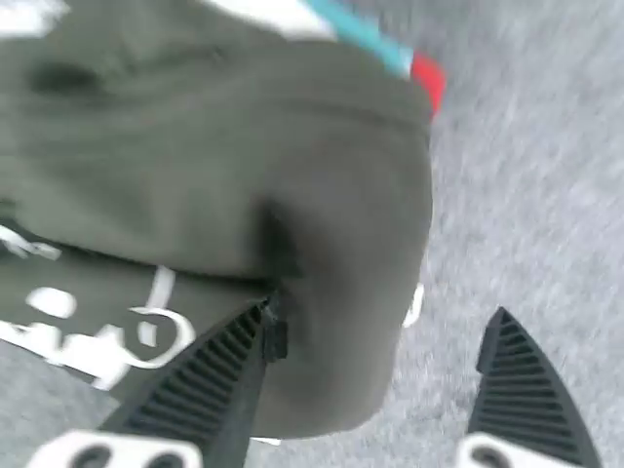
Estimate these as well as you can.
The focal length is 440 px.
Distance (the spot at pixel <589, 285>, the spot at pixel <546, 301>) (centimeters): 2.9
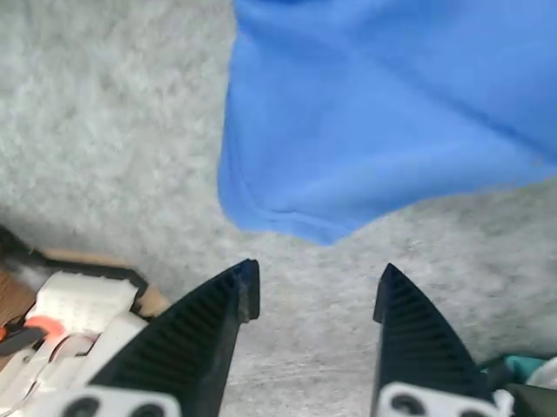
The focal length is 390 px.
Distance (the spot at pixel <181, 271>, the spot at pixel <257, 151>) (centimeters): 9.8
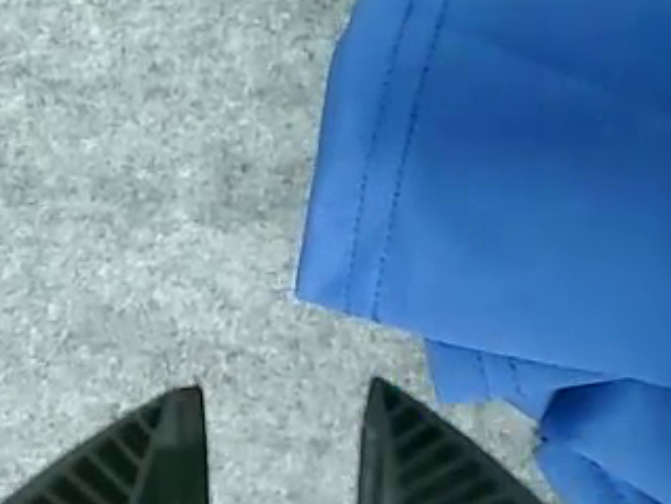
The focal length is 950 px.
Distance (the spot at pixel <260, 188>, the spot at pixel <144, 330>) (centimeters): 4.4
